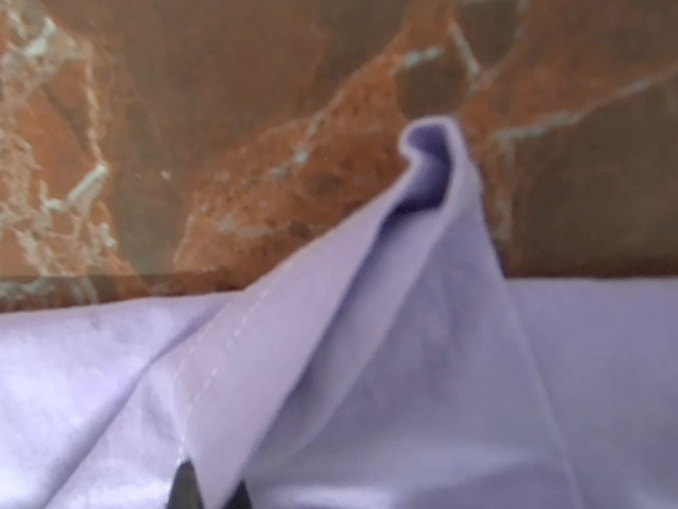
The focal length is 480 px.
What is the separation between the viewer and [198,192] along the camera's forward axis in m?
0.091

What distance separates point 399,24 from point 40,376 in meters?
0.098

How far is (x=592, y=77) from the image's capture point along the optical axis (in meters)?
0.088

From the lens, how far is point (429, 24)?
8.5cm

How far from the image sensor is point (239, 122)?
0.289ft

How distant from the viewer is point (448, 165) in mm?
90

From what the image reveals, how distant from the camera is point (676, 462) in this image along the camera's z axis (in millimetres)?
101

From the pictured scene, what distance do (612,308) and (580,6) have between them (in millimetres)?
46

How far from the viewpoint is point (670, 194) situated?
0.305 feet

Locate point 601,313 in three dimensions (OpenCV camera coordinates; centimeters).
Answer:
(4.1, 0.8, 9.6)

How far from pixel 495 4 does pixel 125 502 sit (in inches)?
4.49

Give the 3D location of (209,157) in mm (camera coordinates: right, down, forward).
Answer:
(-25, -17, 90)

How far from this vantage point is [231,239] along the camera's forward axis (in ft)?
0.309

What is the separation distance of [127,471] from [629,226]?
0.336 ft

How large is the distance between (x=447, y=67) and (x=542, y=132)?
0.059ft

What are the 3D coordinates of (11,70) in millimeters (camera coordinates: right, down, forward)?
(-67, -35, 84)

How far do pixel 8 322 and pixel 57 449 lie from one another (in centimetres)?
2.9

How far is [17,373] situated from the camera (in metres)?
0.096
